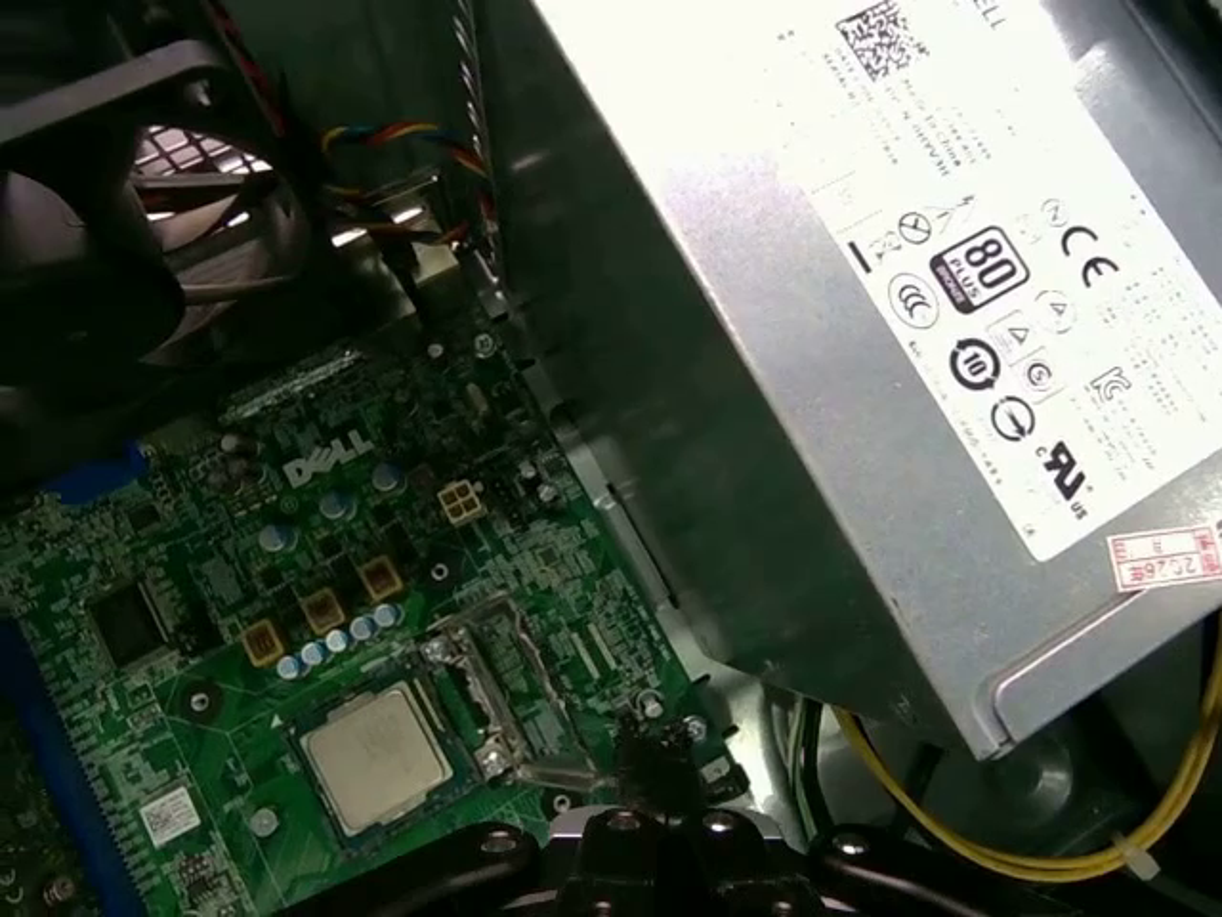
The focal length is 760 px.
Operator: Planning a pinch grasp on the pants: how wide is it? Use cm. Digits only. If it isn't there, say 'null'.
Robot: null
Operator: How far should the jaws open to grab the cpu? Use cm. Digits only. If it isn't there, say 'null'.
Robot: 3.2
